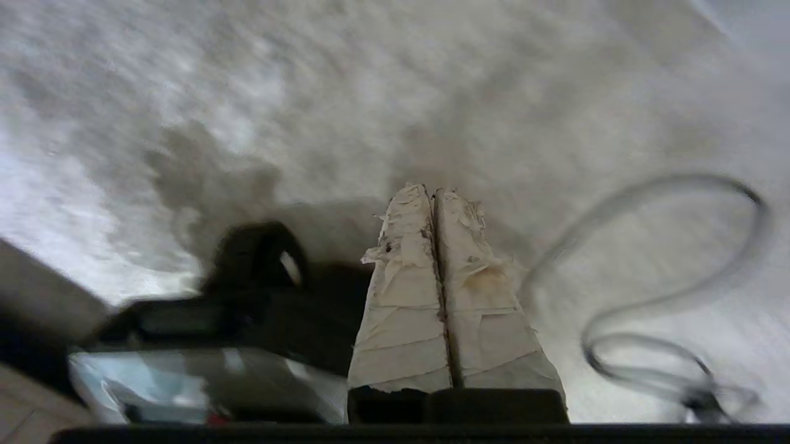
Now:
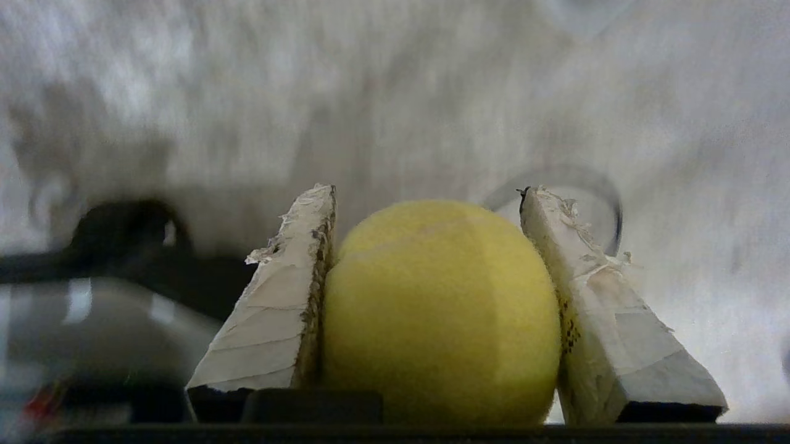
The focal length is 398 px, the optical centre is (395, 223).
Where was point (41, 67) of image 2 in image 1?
[159, 115]
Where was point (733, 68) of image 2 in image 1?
out of view
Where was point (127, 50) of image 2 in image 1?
[225, 92]
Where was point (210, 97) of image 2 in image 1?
[304, 126]
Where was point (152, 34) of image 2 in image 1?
[244, 74]
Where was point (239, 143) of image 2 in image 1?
[335, 167]
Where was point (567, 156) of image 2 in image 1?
[707, 158]
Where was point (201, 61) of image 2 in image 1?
[292, 94]
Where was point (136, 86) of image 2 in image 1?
[238, 122]
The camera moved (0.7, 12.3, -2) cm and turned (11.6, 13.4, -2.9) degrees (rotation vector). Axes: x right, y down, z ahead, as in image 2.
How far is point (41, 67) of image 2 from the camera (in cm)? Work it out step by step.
Match in image 1: (159, 115)
Lens distortion: small
With the camera's turn undone = (159, 115) rotated by (-11.6, -13.4, 2.9) degrees = (29, 170)
Shift in y = 170 - 67 = 103 px
Pixels from centre = 170 - 223 = -53 px
Depth = (focal length * move down - pixels from centre * move ahead) / shift = (398 * 12.3 - (-53) * (-2)) / 103 = (4895.4 - 106) / 103 = 4789.4 / 103 = 46.5 cm
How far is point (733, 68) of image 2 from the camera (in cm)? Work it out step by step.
Match in image 1: out of view, so can't triangulate
Depth by eye: about 46.8 cm
